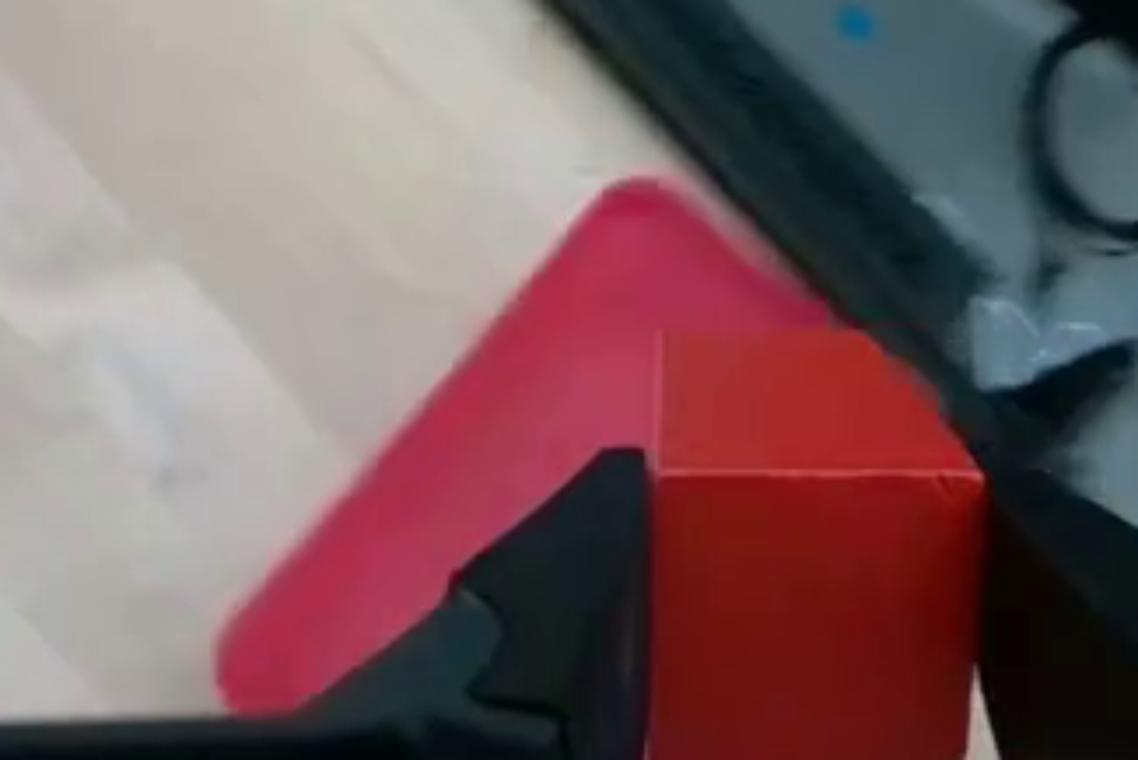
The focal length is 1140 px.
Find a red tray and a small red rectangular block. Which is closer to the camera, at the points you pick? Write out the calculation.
Red tray: pixel (569, 369), depth ~ 35.0 cm
Small red rectangular block: pixel (821, 499), depth ~ 9.3 cm
Depths: 9.3 < 35.0
Answer: small red rectangular block
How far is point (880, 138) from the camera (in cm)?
151.7
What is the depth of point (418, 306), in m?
0.376
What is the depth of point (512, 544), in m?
0.079
